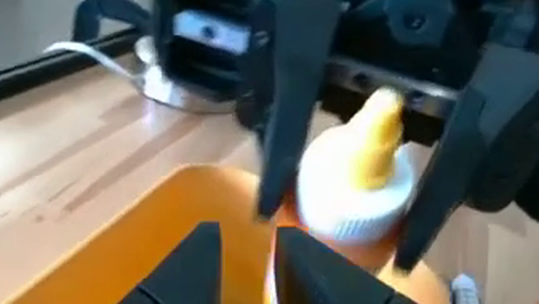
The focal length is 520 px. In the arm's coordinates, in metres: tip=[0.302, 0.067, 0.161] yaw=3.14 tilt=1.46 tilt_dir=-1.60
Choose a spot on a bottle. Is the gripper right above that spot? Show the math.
Bottle: pixel (354, 181)
Going straight down, the gripper lands: below the image
Error right in the image ~ 0.026 m
Error up in the image ~ 0.027 m
Image right, in the arm's axes = (cos(yaw), sin(yaw)) = (cos(3.14), sin(3.14)) = (-1.000, 0.002)
Image up, in the arm's axes = (-sin(yaw), cos(yaw)) = (-0.002, -1.000)
Move = error right * image right + error up * image up = 0.026 * (-1.000, 0.002) + 0.027 * (-0.002, -1.000) = (-0.026, -0.027) m
New position = tip + move = (0.302, 0.067) + (-0.026, -0.027) = (0.276, 0.040) m
Distance to move = sqrt((-0.026)**2 + (-0.027)**2) = 0.037 m
Lined up (within 0.02 m)? 0.037 >= 0.02, so no
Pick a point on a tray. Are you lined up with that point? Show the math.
Tray: pixel (103, 271)
Going straight down, the gripper lands: below the image
Error right in the image ~ -0.036 m
Error up in the image ~ 0.085 m
Image right, in the arm's axes = (cos(yaw), sin(yaw)) = (cos(3.14), sin(3.14)) = (-1.000, 0.002)
Image up, in the arm's axes = (-sin(yaw), cos(yaw)) = (-0.002, -1.000)
Move = error right * image right + error up * image up = -0.036 * (-1.000, 0.002) + 0.085 * (-0.002, -1.000) = (0.036, -0.085) m
New position = tip + move = (0.302, 0.067) + (0.036, -0.085) = (0.338, -0.018) m
Distance to move = sqrt(0.036**2 + (-0.085)**2) = 0.092 m
Lined up (within 0.02 m)? 0.092 >= 0.02, so no
